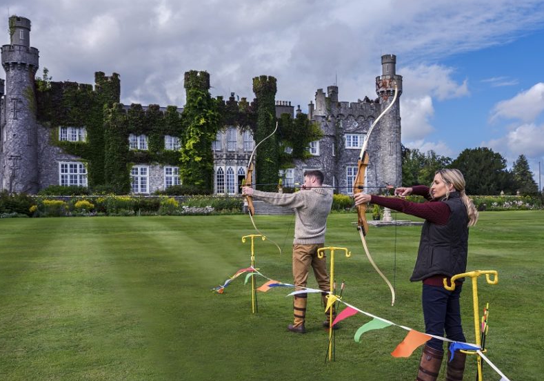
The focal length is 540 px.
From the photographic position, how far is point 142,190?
46.9 meters

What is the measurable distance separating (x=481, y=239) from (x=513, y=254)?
3.93 metres

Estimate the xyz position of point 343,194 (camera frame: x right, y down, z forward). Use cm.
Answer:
(653, 41, 4895)

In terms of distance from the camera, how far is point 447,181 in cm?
517

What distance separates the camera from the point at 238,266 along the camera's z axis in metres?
13.5

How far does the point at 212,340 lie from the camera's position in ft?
23.8

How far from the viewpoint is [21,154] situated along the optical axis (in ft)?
144

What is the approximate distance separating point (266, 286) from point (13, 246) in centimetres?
1250

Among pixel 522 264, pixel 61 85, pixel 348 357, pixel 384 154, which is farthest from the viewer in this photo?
pixel 384 154

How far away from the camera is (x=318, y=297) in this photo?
10.3 metres

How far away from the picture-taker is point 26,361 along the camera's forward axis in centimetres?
661

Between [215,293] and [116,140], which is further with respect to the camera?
[116,140]

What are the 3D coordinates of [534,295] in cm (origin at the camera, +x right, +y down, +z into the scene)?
(482, 193, 966)

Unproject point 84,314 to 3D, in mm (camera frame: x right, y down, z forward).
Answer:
(-3003, 1984, 8845)

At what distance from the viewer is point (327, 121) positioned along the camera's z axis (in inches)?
2094

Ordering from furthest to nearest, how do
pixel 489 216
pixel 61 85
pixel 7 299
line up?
pixel 61 85, pixel 489 216, pixel 7 299

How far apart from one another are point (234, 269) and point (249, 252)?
10.5 ft

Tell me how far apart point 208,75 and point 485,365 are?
43341mm

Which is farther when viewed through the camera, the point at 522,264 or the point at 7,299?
the point at 522,264

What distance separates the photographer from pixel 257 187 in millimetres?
46404

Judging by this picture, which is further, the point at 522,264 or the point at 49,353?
the point at 522,264

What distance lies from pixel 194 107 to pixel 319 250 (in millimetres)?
41288

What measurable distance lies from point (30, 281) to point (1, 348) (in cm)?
489
